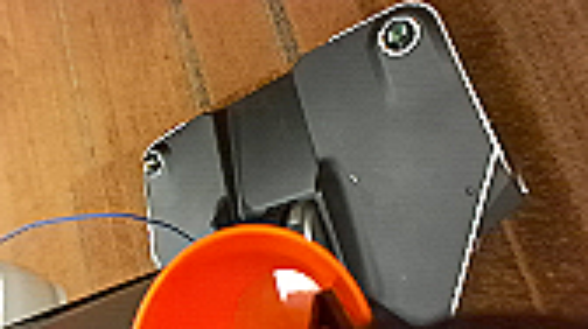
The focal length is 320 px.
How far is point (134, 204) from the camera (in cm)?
112.8
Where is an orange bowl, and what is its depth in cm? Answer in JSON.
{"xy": [243, 281], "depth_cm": 17.1}
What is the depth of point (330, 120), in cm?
48.8
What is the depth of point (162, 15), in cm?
104.1
